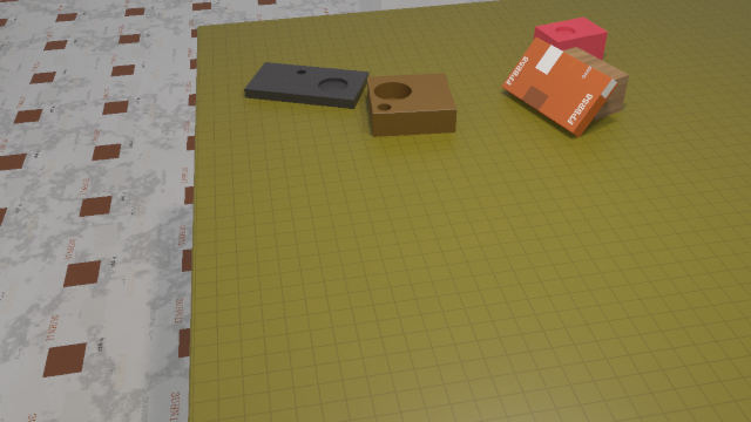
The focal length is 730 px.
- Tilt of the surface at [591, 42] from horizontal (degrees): 90
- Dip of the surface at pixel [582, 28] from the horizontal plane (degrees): 0
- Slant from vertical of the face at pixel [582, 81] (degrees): 41
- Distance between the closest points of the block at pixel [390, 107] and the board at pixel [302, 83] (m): 0.010
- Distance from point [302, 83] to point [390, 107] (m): 0.148
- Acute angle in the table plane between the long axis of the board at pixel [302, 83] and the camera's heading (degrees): 76
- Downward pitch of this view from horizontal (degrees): 38
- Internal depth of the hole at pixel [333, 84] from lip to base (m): 0.005
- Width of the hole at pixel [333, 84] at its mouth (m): 0.040
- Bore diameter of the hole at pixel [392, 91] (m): 0.047
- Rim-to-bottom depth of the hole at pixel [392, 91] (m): 0.023
